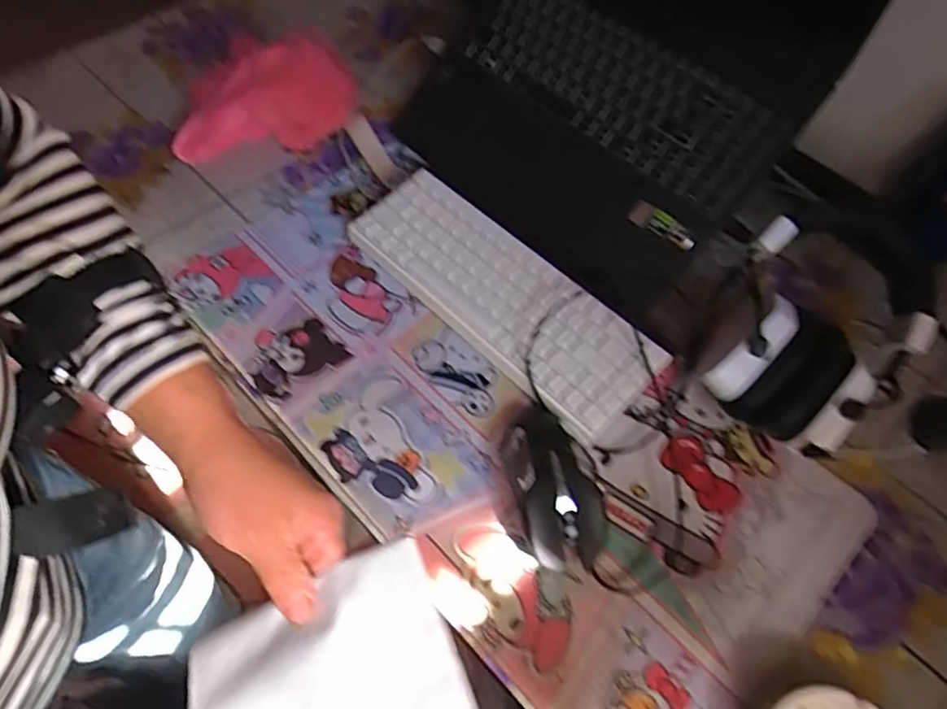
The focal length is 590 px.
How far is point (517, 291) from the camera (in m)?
0.527
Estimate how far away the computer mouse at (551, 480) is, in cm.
45.4
